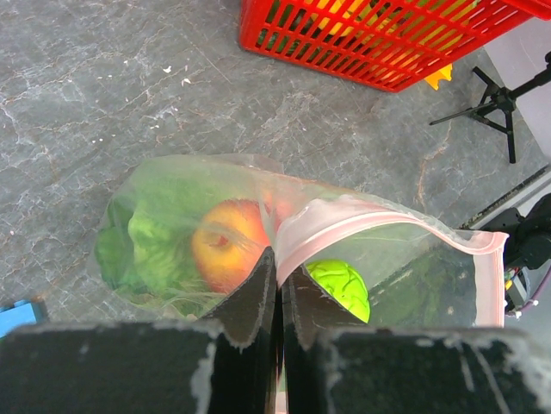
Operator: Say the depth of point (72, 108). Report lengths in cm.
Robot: 39.2 cm
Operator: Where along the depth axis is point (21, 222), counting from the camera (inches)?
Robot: 13.8 in
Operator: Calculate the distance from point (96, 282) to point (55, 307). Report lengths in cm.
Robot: 3.9 cm
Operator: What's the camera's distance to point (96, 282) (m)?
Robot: 0.360 m
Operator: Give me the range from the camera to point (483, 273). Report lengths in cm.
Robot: 20.4 cm
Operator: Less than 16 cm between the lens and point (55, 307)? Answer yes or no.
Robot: no
